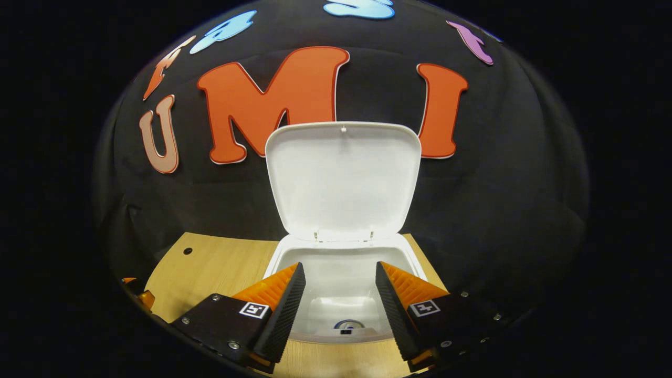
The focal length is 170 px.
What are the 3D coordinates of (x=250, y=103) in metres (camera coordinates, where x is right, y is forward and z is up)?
(-0.174, 0.258, 0.206)

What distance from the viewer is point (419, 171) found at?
39.5cm

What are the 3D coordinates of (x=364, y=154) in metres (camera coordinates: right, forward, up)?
(0.030, 0.177, 0.049)

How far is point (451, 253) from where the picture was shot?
0.532 meters

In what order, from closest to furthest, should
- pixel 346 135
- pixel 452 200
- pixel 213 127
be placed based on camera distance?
pixel 346 135
pixel 213 127
pixel 452 200

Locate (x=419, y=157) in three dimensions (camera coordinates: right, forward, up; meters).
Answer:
(0.096, 0.175, 0.048)

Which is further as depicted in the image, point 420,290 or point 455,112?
point 455,112

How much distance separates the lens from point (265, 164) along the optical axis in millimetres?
359

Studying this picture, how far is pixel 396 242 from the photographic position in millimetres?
235

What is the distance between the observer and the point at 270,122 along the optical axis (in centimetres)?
29.1

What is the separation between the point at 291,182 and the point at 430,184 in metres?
0.394

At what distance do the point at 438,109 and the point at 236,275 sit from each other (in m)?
0.795

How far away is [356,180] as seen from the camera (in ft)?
0.643

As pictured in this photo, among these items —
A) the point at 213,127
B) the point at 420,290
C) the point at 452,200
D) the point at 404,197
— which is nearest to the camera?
the point at 420,290

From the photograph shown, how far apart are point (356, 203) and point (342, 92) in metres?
0.243

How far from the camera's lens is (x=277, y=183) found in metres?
0.195

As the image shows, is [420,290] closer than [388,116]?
Yes

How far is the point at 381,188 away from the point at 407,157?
0.180 ft

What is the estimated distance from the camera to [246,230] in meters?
0.543

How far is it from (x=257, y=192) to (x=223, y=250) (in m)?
0.381

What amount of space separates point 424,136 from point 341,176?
27.3 cm

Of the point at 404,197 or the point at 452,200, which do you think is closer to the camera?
the point at 404,197

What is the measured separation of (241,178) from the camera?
0.382 metres
